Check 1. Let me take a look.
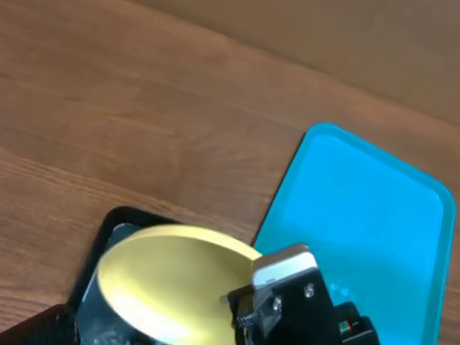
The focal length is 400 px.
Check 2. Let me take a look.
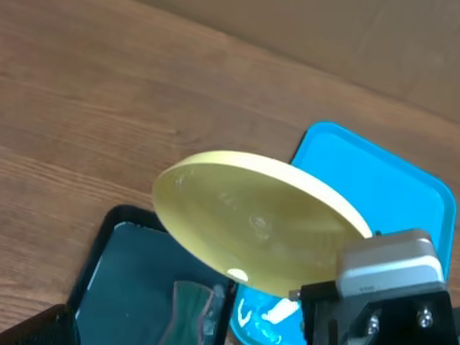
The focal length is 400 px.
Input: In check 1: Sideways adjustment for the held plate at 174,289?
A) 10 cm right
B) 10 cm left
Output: B) 10 cm left
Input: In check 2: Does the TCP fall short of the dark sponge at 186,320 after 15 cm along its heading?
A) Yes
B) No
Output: A) Yes
